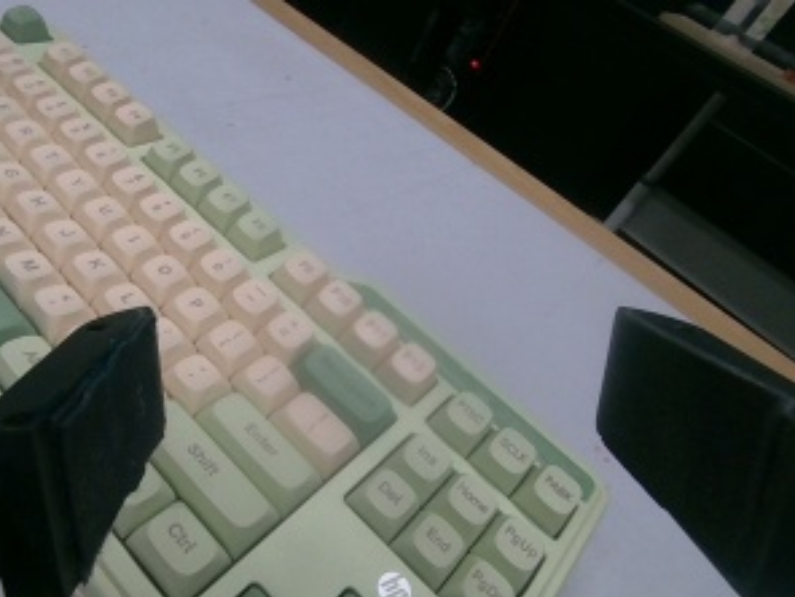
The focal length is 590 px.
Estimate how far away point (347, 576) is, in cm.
16.4
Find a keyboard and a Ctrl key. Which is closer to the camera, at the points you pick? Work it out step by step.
Keyboard: pixel (361, 509), depth ≈ 17.8 cm
Ctrl key: pixel (178, 555), depth ≈ 14.8 cm
Comparison: 14.8 < 17.8
Closer: Ctrl key
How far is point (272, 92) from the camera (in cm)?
41.9
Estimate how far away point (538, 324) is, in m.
0.331
